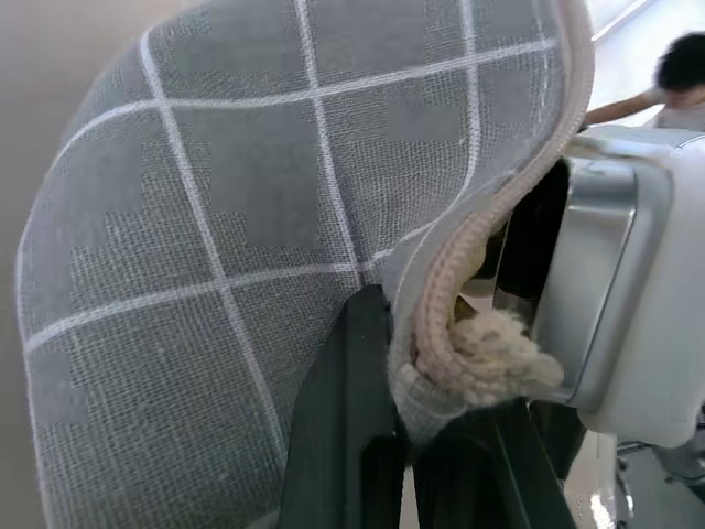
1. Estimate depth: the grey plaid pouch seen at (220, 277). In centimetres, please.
8.5 cm
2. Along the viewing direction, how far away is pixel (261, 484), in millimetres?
77 mm
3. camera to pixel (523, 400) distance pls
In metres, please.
0.062 m
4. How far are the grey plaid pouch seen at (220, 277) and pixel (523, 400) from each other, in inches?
2.3 in
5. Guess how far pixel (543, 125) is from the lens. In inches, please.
3.3 in
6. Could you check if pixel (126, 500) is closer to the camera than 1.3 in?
No
